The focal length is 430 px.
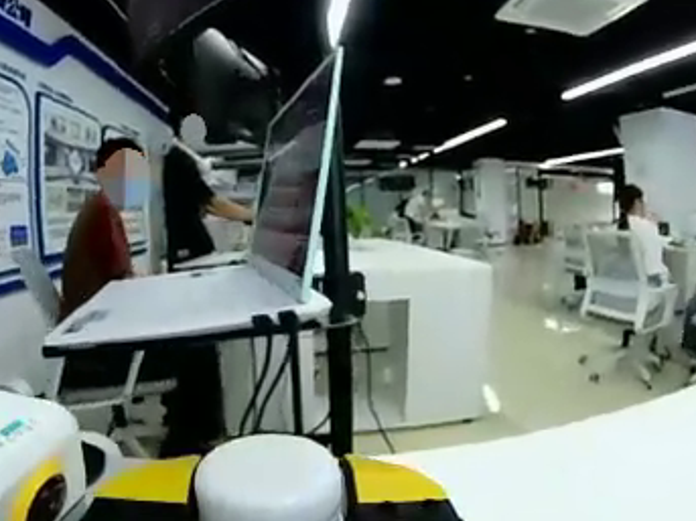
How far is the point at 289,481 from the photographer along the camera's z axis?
8.7 centimetres

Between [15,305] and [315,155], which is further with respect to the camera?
[15,305]

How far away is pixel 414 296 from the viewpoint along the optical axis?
5.715 feet

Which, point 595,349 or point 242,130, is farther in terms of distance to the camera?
point 595,349

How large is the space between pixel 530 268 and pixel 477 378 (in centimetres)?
335.3

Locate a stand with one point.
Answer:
(212, 299)

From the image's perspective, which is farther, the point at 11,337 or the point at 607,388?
the point at 607,388

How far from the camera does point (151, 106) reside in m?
4.221

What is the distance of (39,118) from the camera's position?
200.1 cm

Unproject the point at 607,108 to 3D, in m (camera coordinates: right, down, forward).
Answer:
(3.507, -1.963, 4.631)

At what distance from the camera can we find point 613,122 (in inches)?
181.73

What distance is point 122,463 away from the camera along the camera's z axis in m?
0.340

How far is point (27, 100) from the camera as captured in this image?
6.073 feet

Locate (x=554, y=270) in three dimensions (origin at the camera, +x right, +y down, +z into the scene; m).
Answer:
(2.364, 0.096, 4.457)

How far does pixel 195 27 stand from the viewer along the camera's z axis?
1.732ft

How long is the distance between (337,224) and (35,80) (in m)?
2.541

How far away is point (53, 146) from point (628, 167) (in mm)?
5772

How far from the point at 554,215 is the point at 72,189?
5243 mm
